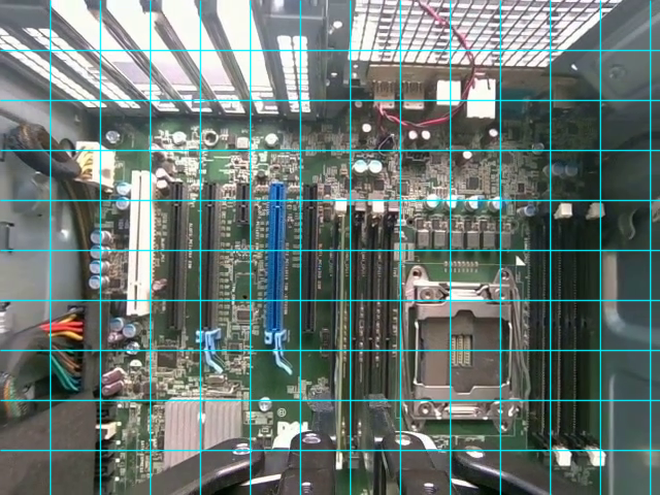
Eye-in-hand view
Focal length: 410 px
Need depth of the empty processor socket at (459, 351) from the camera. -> ~25.5 centimetres.
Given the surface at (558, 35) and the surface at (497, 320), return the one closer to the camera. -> The surface at (558, 35).
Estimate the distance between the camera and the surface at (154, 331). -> ~25.4 centimetres.
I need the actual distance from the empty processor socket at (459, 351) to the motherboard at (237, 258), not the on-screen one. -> ~15.1 centimetres.
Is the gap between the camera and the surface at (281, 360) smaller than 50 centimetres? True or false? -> True.
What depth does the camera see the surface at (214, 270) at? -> ~24.9 centimetres.
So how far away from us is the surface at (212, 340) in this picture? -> ~24.2 centimetres.
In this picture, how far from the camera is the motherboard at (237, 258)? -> ~25.7 centimetres.
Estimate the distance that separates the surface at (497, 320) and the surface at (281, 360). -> ~13.8 centimetres.
